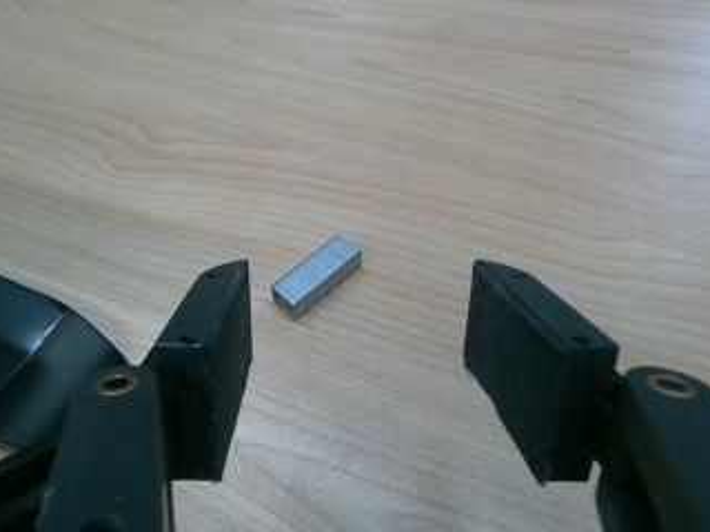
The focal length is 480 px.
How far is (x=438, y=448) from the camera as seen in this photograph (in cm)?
14.6

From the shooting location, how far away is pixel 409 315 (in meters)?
0.17

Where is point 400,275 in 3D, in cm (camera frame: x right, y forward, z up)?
(1.7, 18.6, -0.4)

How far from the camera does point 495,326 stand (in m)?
0.09

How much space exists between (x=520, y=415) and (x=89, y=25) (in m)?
0.39

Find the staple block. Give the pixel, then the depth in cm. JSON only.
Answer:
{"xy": [316, 273], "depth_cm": 17.6}

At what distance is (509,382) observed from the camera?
0.290ft

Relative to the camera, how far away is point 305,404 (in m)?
0.15

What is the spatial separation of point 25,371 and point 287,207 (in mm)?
116

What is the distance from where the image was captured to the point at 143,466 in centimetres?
5.0

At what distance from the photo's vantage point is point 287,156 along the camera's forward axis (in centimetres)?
23.3

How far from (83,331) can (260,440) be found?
0.07 meters

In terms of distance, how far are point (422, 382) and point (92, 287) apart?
0.435 feet

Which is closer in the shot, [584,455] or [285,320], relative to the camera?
[584,455]

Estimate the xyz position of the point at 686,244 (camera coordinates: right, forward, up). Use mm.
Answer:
(127, 195, 8)

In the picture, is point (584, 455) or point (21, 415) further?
point (21, 415)

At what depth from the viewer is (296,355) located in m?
0.17

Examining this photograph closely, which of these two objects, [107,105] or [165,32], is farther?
[165,32]
